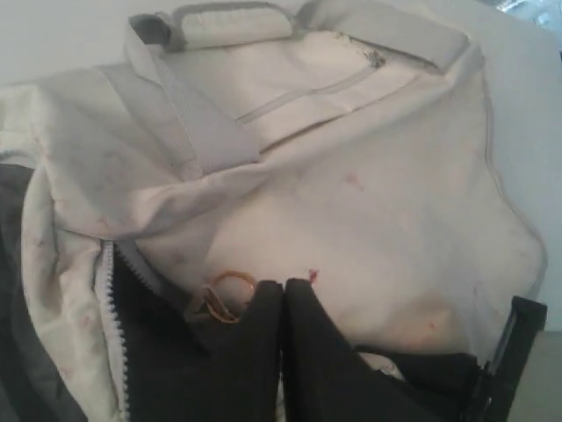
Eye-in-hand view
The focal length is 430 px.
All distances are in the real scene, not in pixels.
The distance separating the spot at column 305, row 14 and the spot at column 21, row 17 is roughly 0.260 metres.
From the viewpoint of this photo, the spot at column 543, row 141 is 0.616 metres away.
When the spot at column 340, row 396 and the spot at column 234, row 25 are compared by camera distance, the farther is the spot at column 234, row 25.
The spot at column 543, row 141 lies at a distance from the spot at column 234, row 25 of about 0.472 metres.
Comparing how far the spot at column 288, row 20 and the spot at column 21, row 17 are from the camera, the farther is the spot at column 288, row 20.
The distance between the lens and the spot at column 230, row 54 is 0.399 metres.
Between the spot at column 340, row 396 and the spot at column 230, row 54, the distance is 0.372 metres.
